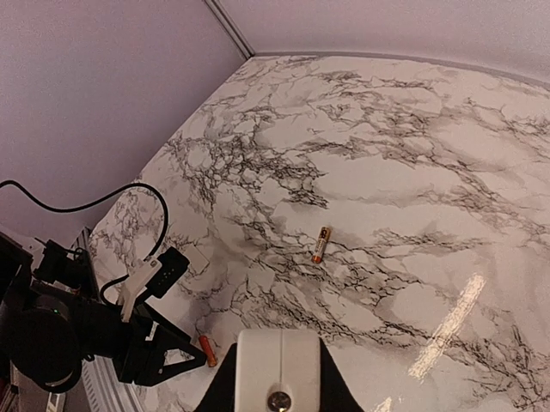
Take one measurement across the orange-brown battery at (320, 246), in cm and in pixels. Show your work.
Real size: about 4.3 cm
Edge pixels: (315, 262), (327, 227)
Size in pixels = sqrt((327 - 315)^2 + (262 - 227)^2) = 37 px
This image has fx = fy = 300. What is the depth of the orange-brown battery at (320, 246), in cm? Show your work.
Depth = focal length * real size / size in pixels = 300 * 4.3 / 37 = 34.9 cm
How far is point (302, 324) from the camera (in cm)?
29.6
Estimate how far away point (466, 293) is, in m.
0.23
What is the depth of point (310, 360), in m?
0.07
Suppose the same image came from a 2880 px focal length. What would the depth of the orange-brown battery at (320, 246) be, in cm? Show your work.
Depth = focal length * real size / size in pixels = 2880 * 4.3 / 37 = 334.7 cm
